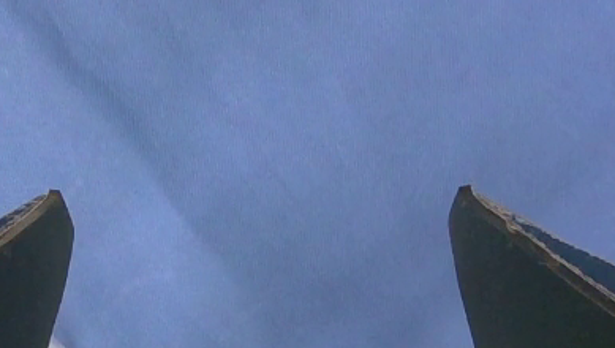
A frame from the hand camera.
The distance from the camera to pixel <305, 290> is 25.3 cm.
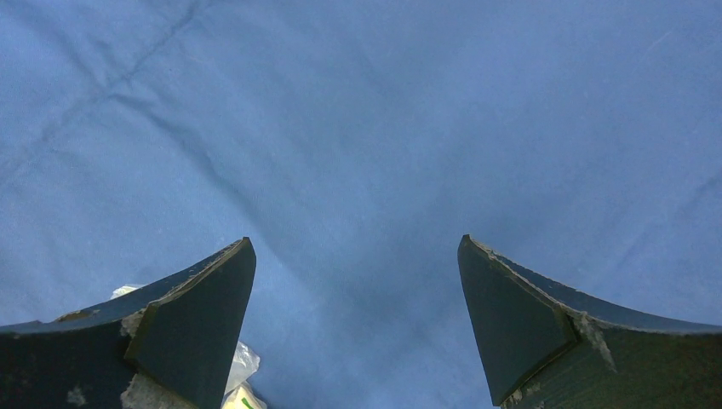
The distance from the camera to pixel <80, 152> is 23.3 cm.
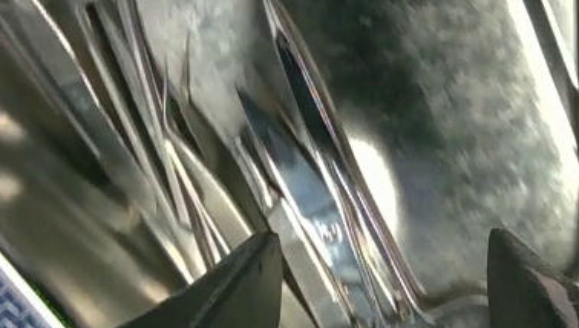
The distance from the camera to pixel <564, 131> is 16.1 cm.
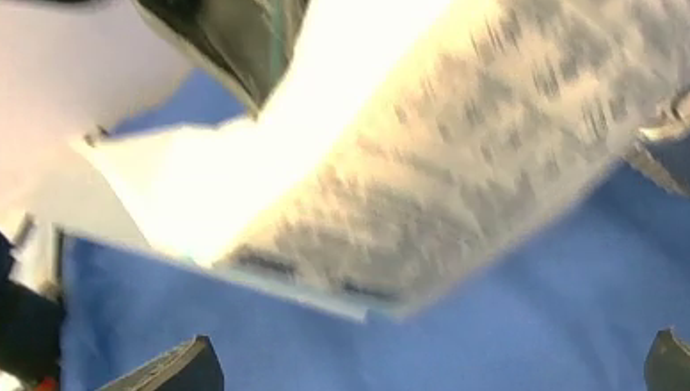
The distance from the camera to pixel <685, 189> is 34.3 cm.
